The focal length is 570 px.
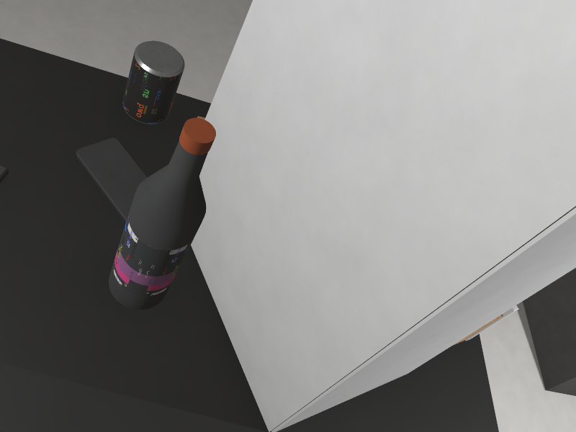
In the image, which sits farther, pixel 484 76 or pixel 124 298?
pixel 124 298

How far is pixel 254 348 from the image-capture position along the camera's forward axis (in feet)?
2.261

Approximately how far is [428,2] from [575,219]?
17.4 cm

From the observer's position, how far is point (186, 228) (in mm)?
583

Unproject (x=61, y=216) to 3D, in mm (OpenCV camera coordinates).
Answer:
(-299, 0, 747)

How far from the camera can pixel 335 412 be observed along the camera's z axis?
743 millimetres

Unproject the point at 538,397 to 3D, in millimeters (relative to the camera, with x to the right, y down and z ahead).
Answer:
(829, 598, 1871)

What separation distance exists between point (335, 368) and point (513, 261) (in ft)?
0.767

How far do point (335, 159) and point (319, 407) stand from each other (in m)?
0.322

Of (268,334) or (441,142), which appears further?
(268,334)

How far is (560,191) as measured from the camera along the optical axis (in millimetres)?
331

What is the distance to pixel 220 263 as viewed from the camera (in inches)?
28.70

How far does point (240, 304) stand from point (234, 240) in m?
0.082

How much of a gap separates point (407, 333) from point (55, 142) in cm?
58.5

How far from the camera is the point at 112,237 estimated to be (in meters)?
0.759

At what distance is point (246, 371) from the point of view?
71.8 centimetres

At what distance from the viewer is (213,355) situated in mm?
722

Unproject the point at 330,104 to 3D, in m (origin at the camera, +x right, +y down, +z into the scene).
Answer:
(0.037, -0.097, 0.493)

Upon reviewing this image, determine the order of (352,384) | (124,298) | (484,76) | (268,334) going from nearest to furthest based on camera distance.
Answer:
1. (484,76)
2. (352,384)
3. (268,334)
4. (124,298)

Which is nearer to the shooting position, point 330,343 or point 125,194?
point 330,343

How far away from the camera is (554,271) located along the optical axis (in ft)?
1.730

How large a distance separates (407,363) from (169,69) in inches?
20.54

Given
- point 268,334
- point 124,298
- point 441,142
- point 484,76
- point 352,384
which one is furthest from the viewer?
point 124,298
